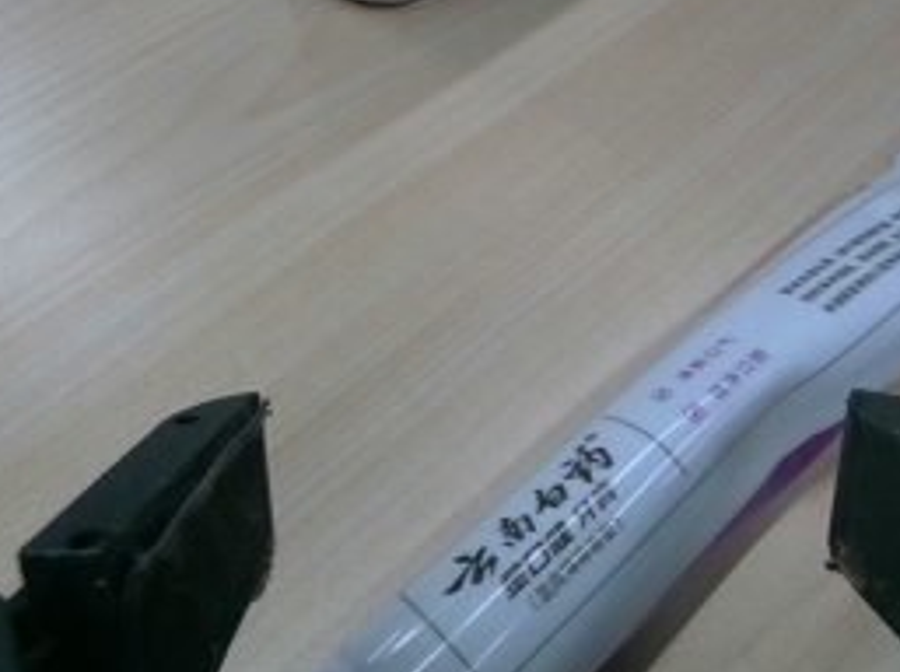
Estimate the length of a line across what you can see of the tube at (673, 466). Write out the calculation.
True size ≈ 2.8 cm
Edges: (613, 404), (730, 525)
Size in the image = √((730 − 613)² + (525 − 404)²) = 168 px
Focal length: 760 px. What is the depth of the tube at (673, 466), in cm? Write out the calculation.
Distance from the camera = focal length × true size ÷ size in the image = 760 × 2.8 ÷ 168 = 12.7 cm
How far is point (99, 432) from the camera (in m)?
0.16
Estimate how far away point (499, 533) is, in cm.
11.5
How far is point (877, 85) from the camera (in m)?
0.21
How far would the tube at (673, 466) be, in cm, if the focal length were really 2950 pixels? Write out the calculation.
Distance from the camera = focal length × true size ÷ size in the image = 2950 × 2.8 ÷ 168 = 49.2 cm
